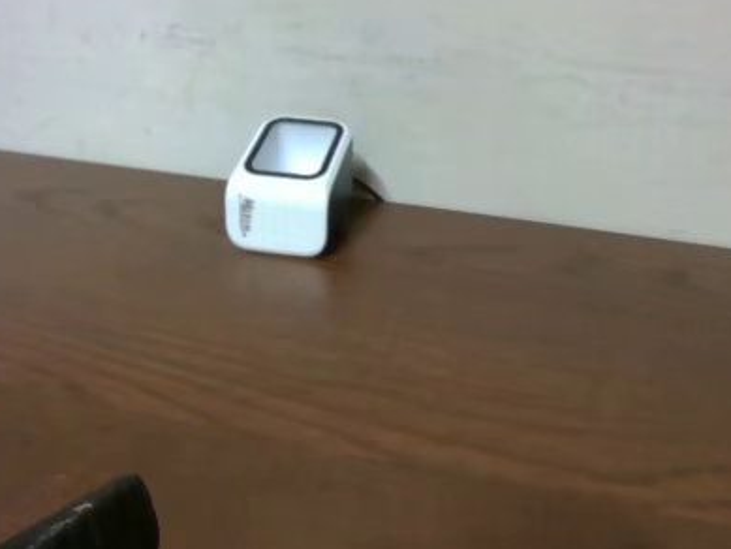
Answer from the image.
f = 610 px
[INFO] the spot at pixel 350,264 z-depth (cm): 51.8
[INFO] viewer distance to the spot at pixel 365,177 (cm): 63.3
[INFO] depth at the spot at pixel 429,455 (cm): 32.7
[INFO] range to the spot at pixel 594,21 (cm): 49.8
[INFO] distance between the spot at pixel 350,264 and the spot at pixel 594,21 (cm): 29.0
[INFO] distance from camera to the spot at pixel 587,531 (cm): 27.9
